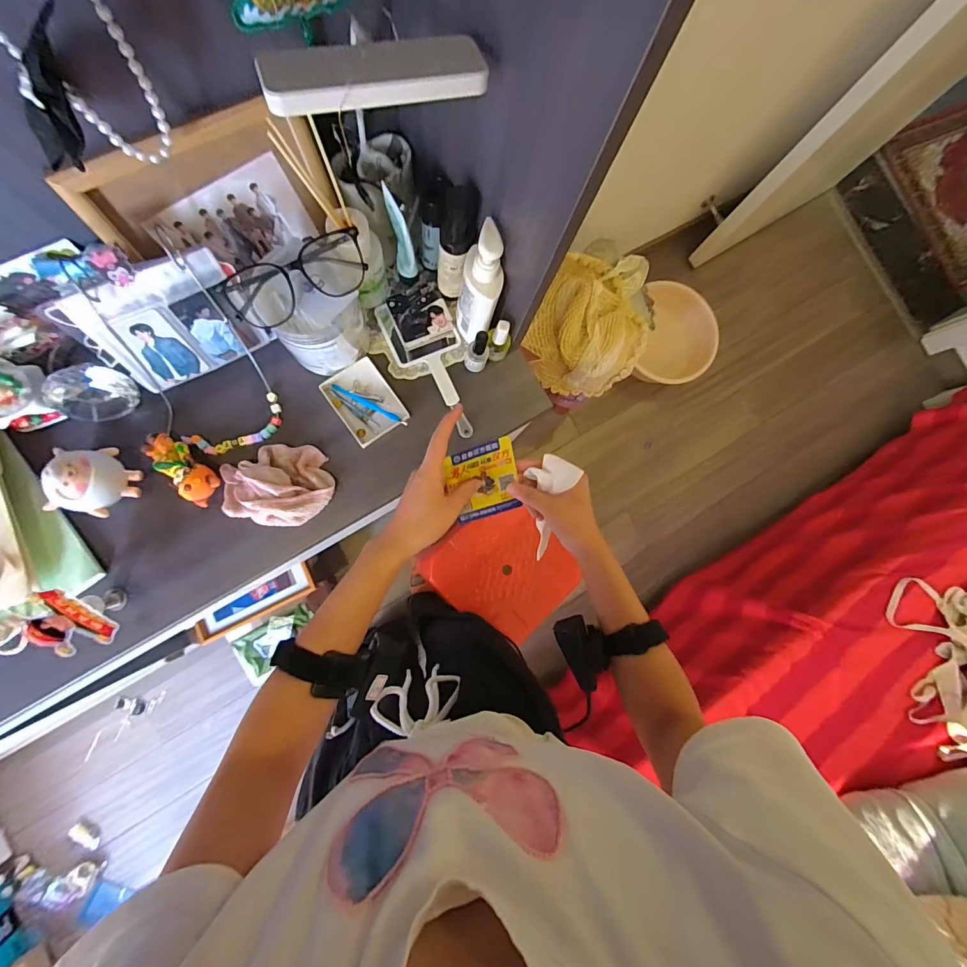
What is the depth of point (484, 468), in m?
0.431
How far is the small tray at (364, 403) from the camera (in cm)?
52.3
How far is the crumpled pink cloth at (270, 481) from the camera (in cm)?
48.6
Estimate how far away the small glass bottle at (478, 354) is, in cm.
51.5
